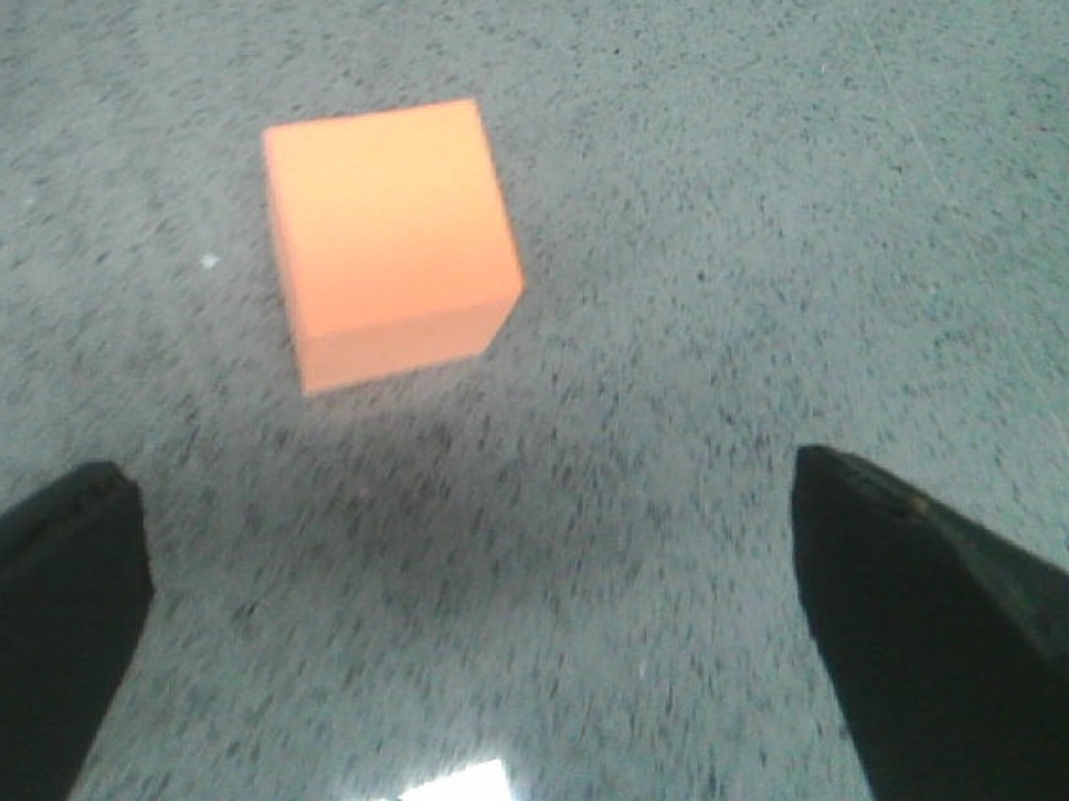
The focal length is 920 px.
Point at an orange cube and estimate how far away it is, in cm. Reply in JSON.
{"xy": [393, 230], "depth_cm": 24.2}
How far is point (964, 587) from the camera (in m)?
0.073
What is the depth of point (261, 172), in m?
0.307
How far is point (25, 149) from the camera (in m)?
0.295
